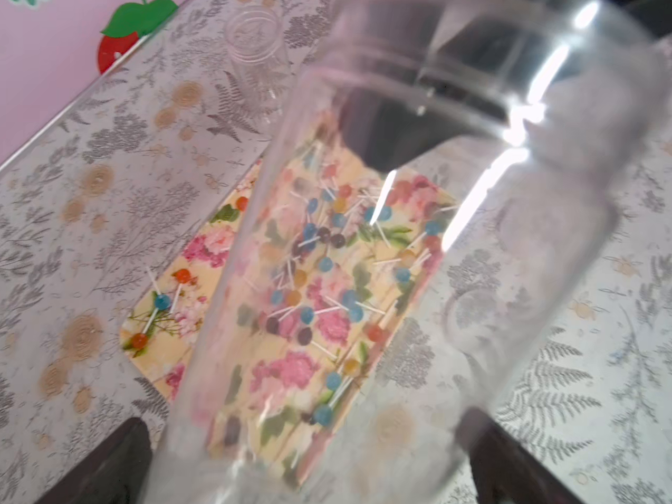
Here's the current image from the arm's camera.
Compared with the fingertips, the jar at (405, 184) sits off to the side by 1.4cm to the right.
